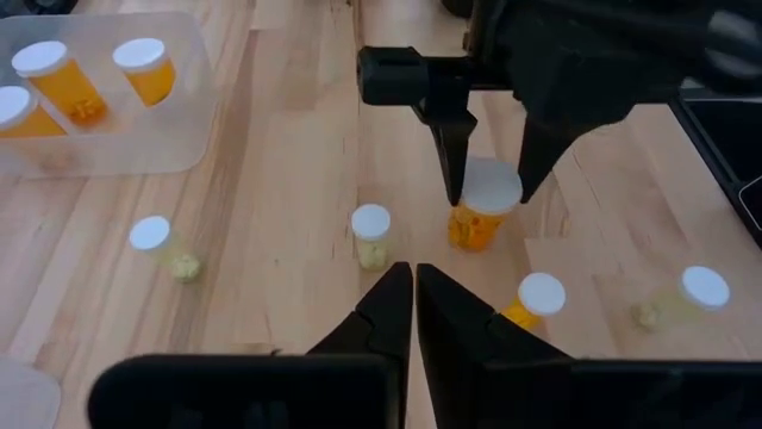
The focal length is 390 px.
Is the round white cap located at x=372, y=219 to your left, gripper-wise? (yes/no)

yes

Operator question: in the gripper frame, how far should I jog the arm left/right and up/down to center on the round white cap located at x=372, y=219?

left: 0.019m; down: 0.035m

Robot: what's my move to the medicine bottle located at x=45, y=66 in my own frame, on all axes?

left: 0.310m; up: 0.067m; forward: 0.266m

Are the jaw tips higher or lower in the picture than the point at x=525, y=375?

higher

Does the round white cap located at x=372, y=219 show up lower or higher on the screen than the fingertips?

higher

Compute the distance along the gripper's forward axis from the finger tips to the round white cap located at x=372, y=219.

0.150m

